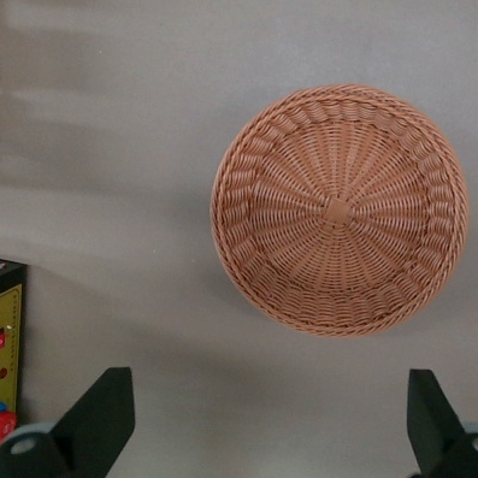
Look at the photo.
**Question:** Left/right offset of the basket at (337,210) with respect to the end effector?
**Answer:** right: 5.0cm

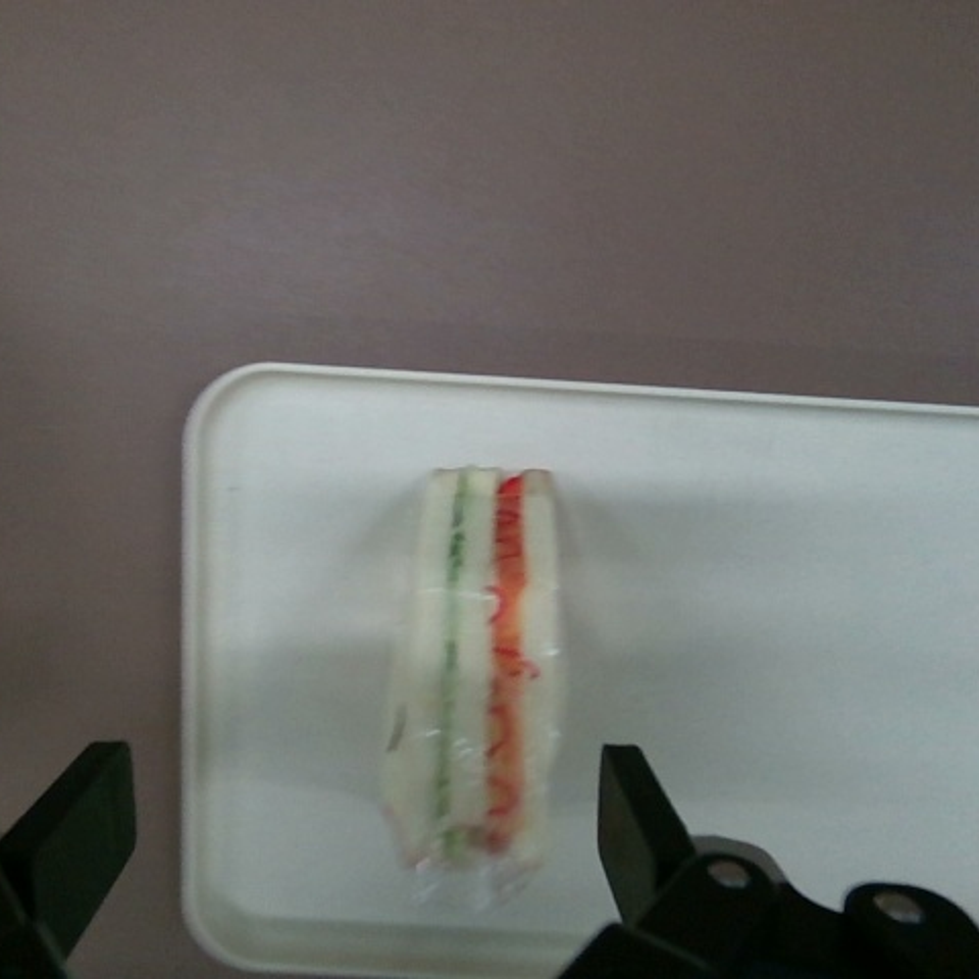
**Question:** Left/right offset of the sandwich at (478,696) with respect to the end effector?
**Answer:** right: 2.8cm

